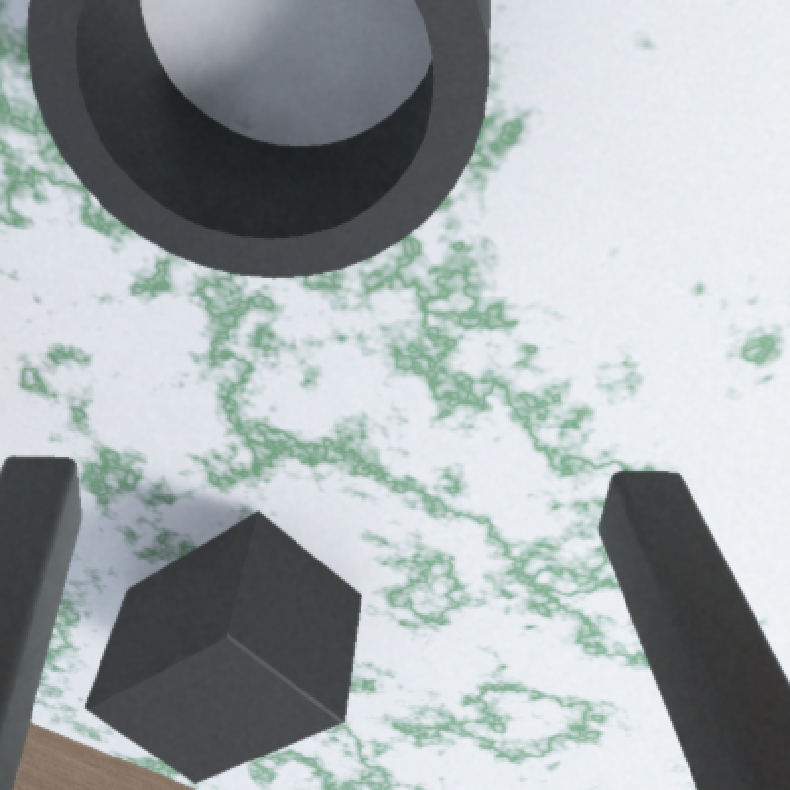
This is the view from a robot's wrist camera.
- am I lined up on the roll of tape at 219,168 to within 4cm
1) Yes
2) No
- 1
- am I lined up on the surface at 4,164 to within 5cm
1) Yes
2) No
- 2
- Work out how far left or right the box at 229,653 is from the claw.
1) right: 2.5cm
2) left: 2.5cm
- 2
